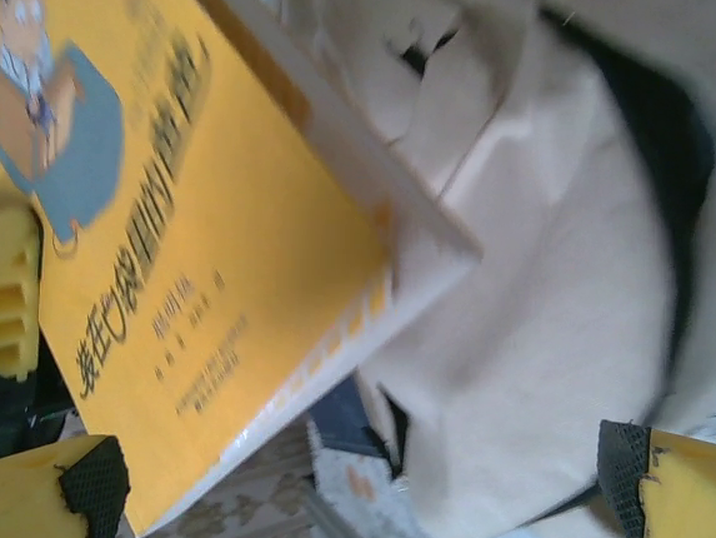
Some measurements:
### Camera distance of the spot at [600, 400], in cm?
16.0

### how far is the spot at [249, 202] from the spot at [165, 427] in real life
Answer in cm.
7.6

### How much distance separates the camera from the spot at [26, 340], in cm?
18.6

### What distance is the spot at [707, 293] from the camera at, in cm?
15.0

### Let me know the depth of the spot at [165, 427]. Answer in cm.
14.0

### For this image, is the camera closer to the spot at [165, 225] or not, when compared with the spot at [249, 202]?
no

